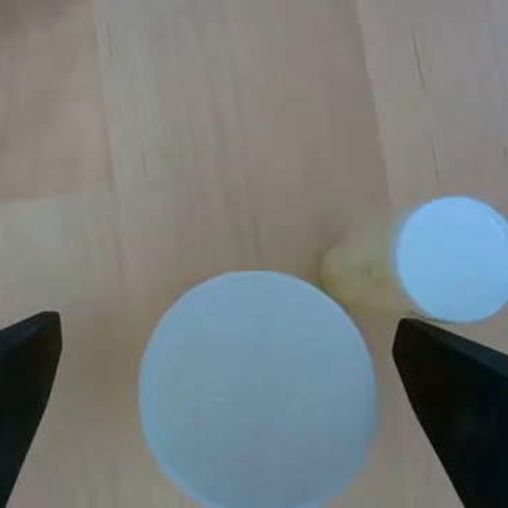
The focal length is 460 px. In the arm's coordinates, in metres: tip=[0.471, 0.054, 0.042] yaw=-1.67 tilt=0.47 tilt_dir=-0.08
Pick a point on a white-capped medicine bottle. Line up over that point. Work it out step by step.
White-capped medicine bottle: pixel (257, 388)
Spot straight below the gripper: (229, 337)
Error right in the picture ≈ 0.003 m
Error up in the picture ≈ -0.008 m
Picture right, in the arm's axes = (cos(yaw), sin(yaw)) = (cos(-1.67), sin(-1.67)) = (-0.099, -0.995)
Picture up, in the arm's axes = (-sin(yaw), cos(yaw)) = (0.995, -0.099)
Move = error right × picture right + error up × picture up = 0.003 × (-0.099, -0.995) + (-0.008) × (0.995, -0.099) = (-0.008, -0.002) m
New position = tip + move = (0.471, 0.054) + (-0.008, -0.002) = (0.463, 0.052) m
Length of the move = √((-0.008)² + (-0.002)²) = 0.008 m
Lined up already (within 0.02 m)? 0.008 < 0.02, so yes
